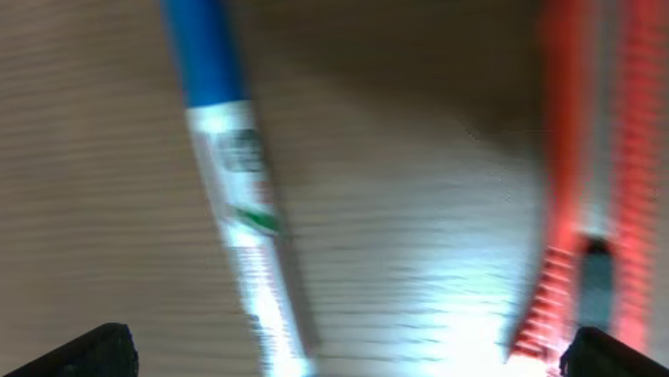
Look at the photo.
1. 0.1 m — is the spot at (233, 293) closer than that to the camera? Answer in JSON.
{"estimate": false}
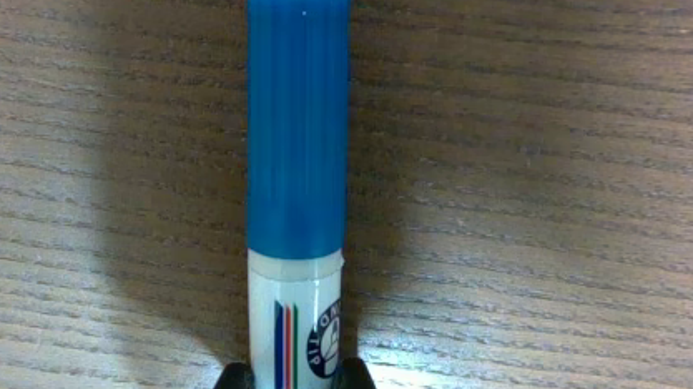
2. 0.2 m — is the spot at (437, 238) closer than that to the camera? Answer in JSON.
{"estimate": true}
